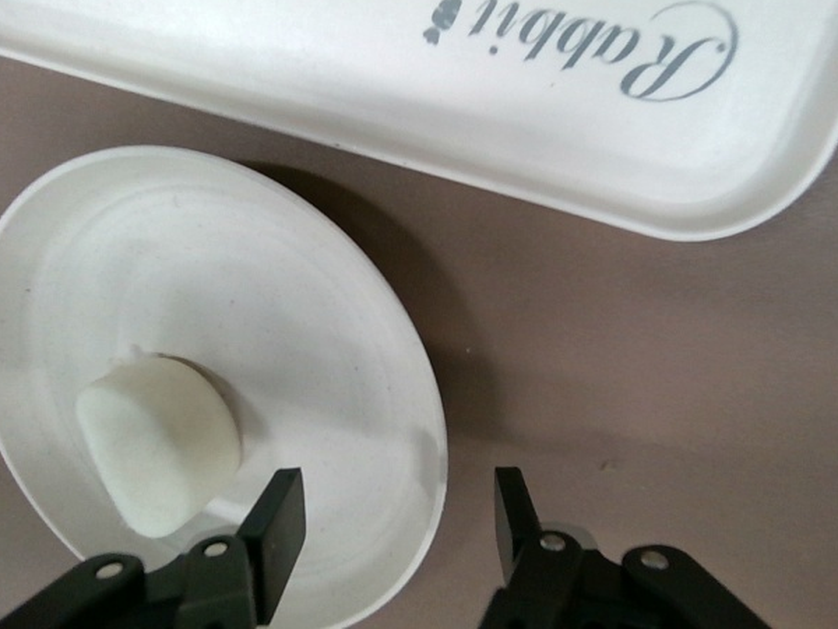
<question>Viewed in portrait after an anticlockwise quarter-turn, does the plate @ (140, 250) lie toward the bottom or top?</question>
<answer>bottom</answer>
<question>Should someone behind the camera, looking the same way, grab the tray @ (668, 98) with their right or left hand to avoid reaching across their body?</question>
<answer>right</answer>
